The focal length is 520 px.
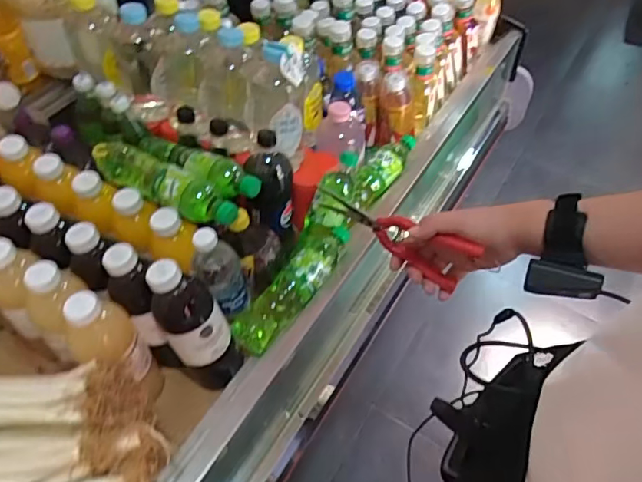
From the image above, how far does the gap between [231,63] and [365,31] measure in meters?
0.369

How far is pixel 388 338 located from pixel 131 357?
99.9 centimetres

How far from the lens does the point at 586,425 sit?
331 millimetres

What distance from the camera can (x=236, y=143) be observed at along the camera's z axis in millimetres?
965

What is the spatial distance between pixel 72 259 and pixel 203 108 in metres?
0.375

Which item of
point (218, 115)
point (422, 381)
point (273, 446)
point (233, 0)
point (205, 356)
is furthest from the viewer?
point (422, 381)

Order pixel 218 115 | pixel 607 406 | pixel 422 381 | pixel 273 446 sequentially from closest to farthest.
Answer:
pixel 607 406 → pixel 273 446 → pixel 218 115 → pixel 422 381

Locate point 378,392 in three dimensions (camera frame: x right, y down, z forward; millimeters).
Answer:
(175, 455, 1564)

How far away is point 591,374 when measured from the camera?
0.335 metres

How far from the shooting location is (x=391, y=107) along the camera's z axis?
1083mm

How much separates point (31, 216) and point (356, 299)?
1.895 ft

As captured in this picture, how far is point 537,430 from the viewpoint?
37.4cm

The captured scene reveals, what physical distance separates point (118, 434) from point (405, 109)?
2.530ft

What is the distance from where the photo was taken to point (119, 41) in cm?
97.8

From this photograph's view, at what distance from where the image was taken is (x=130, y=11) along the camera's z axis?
89.7 centimetres

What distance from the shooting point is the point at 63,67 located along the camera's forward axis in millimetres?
1145

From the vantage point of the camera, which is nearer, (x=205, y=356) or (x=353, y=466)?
(x=205, y=356)

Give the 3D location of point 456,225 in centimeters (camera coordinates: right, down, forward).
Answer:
(14.4, -1.7, 55.2)

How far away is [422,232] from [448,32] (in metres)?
0.819

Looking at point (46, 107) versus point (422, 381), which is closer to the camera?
point (46, 107)

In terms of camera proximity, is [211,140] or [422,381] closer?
[211,140]

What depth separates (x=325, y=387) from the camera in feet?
3.271

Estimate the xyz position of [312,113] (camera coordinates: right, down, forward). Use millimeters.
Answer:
(-16, -240, 977)
